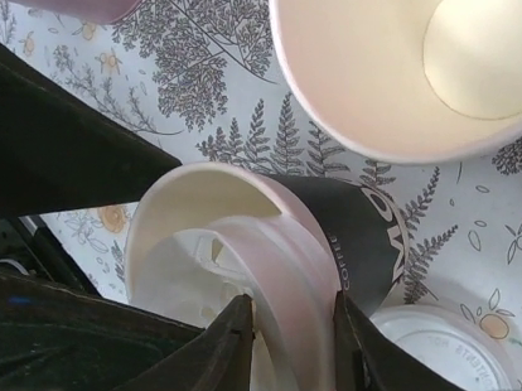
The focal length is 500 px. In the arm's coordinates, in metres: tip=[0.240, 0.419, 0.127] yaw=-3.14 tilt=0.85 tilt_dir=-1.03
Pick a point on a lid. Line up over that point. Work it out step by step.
Lid: pixel (429, 332)
Where the gripper would land: (396, 256)
Offset right in the image ≈ 0.011 m
Offset up in the image ≈ -0.041 m
Image right, in the arm's axes = (cos(yaw), sin(yaw)) = (cos(-3.14), sin(-3.14)) = (-1.000, -0.002)
Image up, in the arm's axes = (-sin(yaw), cos(yaw)) = (0.002, -1.000)
Move = offset right × image right + offset up × image up = 0.011 × (-1.000, -0.002) + (-0.041) × (0.002, -1.000) = (-0.011, 0.041) m
Target = tip + move = (0.240, 0.419) + (-0.011, 0.041) = (0.229, 0.460) m
Length of the move = √((-0.011)² + 0.041²) = 0.042 m
Already lined up (within 0.02 m)? 0.042 ≥ 0.02, so no
